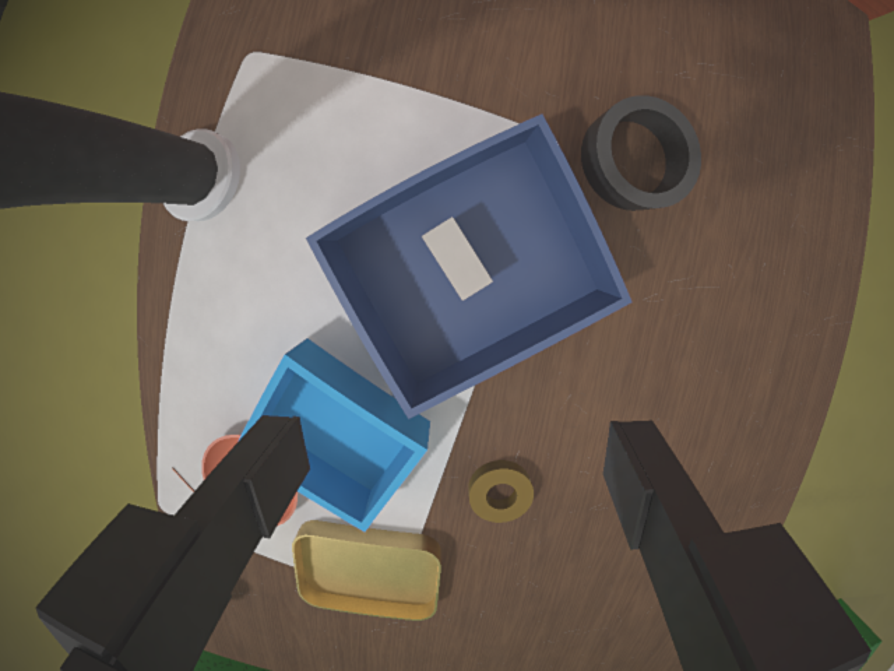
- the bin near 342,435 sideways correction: 13.8 cm to the left
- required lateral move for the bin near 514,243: Right
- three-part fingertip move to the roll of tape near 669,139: 17.9 cm to the right / 12.6 cm up / 30.8 cm forward
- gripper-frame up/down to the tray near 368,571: 33.9 cm down
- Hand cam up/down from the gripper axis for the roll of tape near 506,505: Down
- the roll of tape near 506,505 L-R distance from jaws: 2.6 cm to the right
